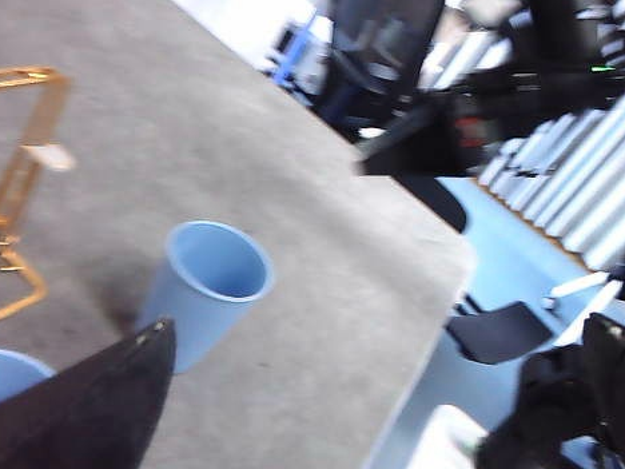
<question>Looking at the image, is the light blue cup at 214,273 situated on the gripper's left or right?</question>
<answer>left</answer>
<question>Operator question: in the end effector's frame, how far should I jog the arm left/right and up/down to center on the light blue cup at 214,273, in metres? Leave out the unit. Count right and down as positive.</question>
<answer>-0.139, 0.152</answer>
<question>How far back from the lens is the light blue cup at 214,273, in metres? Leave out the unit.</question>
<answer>0.505</answer>
